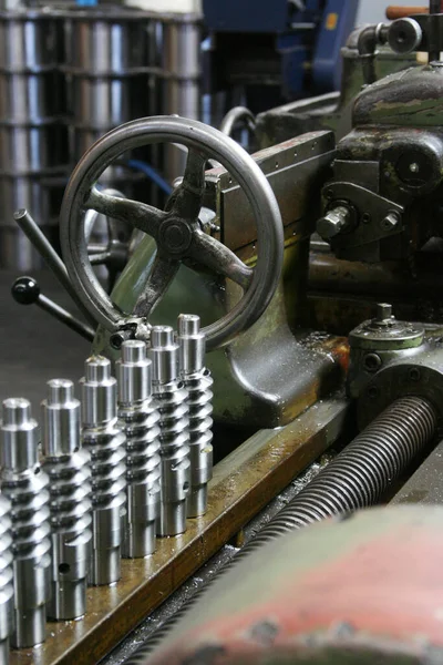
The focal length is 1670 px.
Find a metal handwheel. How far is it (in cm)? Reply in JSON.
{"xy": [173, 227], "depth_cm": 173.4}
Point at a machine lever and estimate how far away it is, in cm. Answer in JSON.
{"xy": [34, 296], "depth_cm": 215.0}
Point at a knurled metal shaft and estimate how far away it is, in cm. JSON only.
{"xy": [67, 501], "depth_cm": 137.2}
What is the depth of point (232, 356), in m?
1.859
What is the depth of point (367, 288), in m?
2.228
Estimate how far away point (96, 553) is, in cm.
145.1
